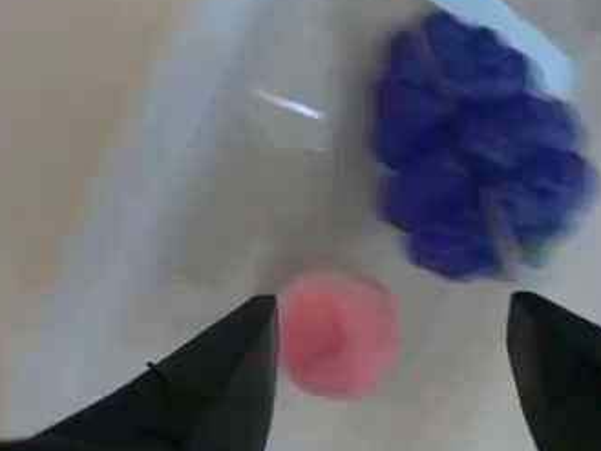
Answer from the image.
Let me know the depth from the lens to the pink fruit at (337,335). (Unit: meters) 0.157 m.
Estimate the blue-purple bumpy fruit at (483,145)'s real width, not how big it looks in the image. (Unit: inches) 2.3 in.
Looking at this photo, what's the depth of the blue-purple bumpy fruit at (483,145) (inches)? 4.9 in.
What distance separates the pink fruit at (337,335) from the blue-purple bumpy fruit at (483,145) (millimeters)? 64 mm.
